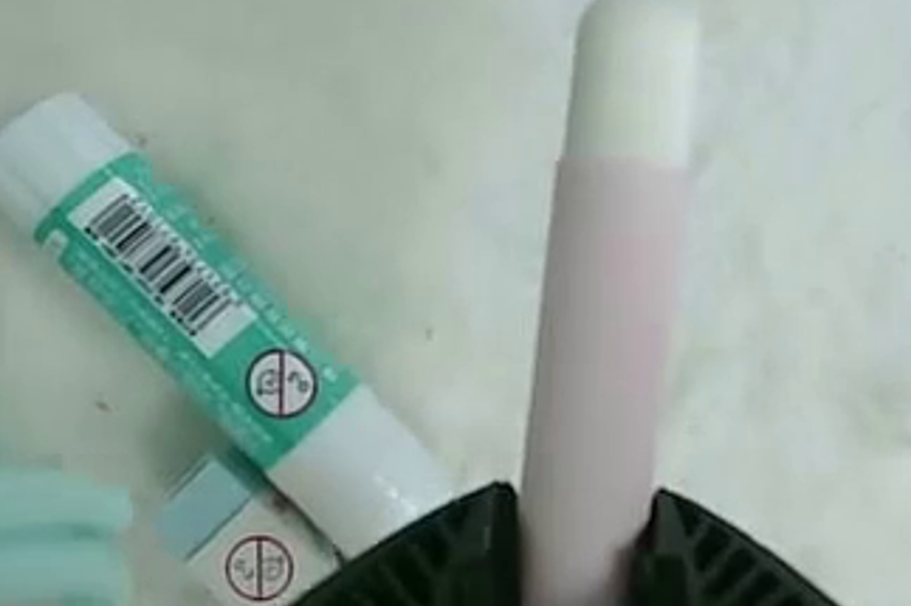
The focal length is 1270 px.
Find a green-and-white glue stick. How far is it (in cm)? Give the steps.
Pixel: (60, 176)
Opposite edges: (166, 371), (258, 279)
Size in the image = sqrt((258 - 166)^2 + (371 - 279)^2) = 130 px
Actual size ≈ 1.9 cm
Depth = focal length * actual size / size in the image = 1270 * 1.9 / 130 = 18.6 cm
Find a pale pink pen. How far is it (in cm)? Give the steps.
Pixel: (619, 190)
Opposite edges: (523, 487), (649, 500)
Size in the image = sqrt((649 - 523)^2 + (500 - 487)^2) = 127 px
Actual size ≈ 1.3 cm
Depth = focal length * actual size / size in the image = 1270 * 1.3 / 127 = 13.0 cm
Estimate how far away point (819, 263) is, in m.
0.21
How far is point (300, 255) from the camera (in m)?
0.21
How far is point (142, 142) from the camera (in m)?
0.21
